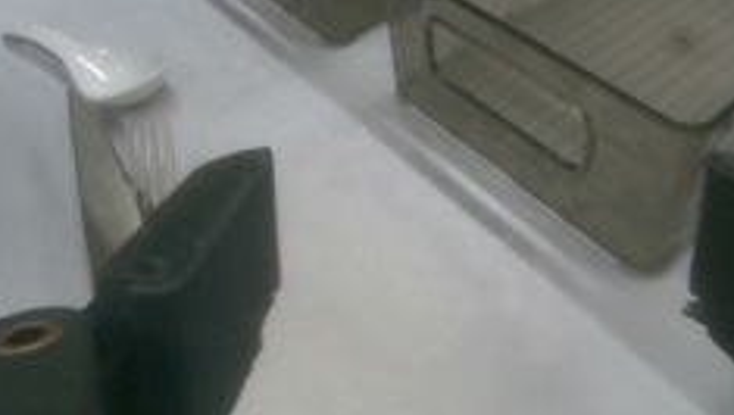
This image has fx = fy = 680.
Which one is closer up, point column 110, row 307 or point column 276, row 82?
Answer: point column 110, row 307
Which one is closer up, the white spoon @ column 98, row 70 or point column 117, row 341?
Answer: point column 117, row 341
Which one is closer up, point column 648, row 360 or point column 160, row 313?
Answer: point column 160, row 313
Which one is closer up, point column 454, row 347 or point column 501, row 110?
Answer: point column 454, row 347
Judging from the image, how far is the white spoon @ column 98, row 70 from point column 276, row 82, in cm? Round it.
Answer: 9
how far away is point column 648, row 360 from point column 110, row 307
In cm, please. Round it.
Answer: 20
